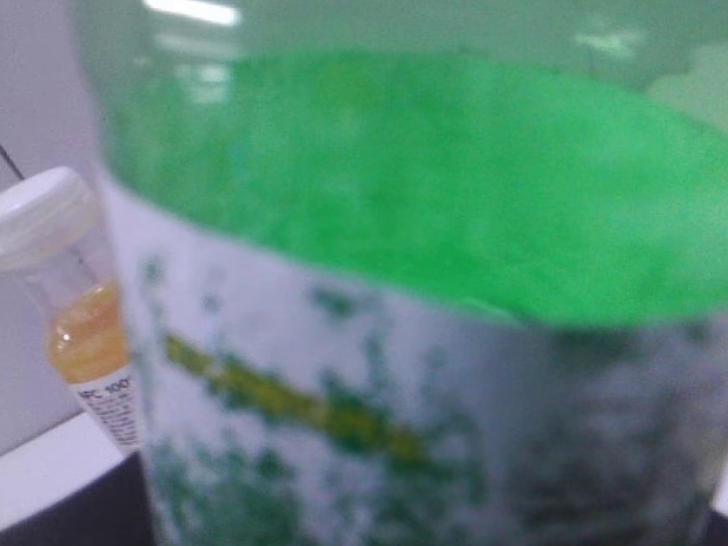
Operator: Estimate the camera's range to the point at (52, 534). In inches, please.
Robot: Estimated at 2.5 inches.
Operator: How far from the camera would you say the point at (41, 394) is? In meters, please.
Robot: About 0.386 meters from the camera.
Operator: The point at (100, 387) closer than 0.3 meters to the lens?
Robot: Yes.
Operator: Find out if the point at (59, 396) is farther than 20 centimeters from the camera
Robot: Yes.
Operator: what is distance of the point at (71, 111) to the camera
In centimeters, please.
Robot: It's about 32.7 centimeters away.
